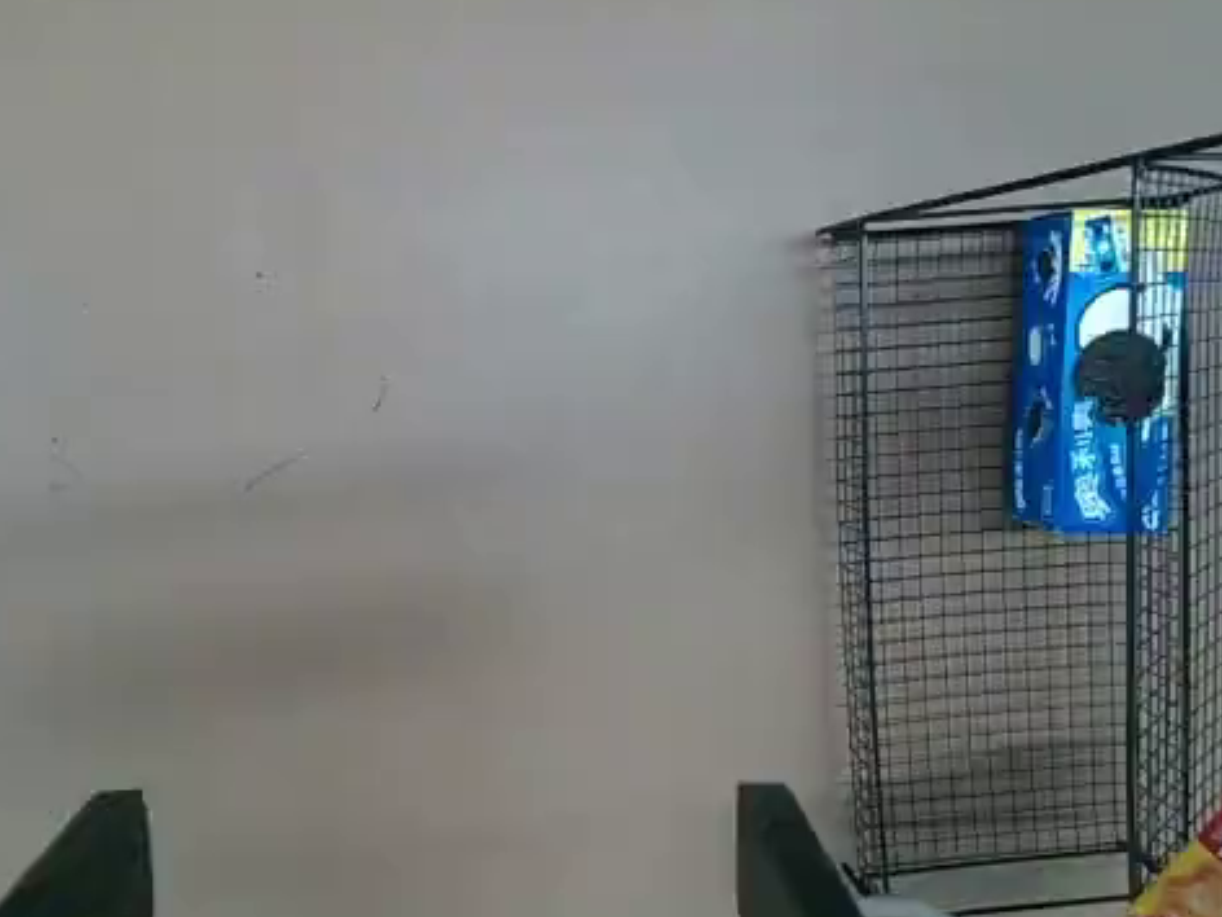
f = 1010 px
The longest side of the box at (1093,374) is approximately 17 centimeters.
